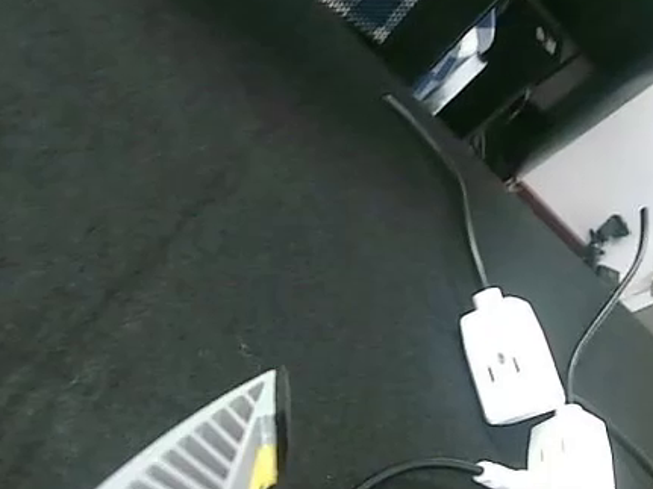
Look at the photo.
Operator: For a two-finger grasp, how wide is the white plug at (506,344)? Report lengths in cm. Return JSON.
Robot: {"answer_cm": 3.3}
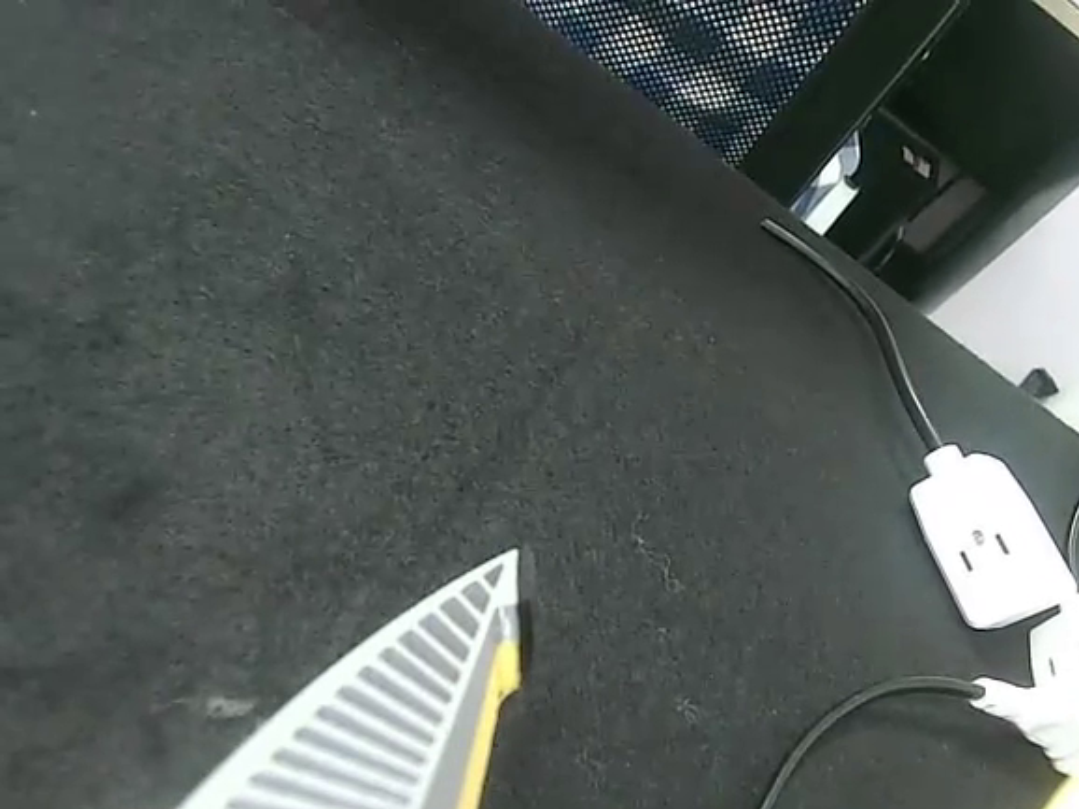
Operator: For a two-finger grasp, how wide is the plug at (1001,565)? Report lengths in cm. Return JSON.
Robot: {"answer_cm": 3.3}
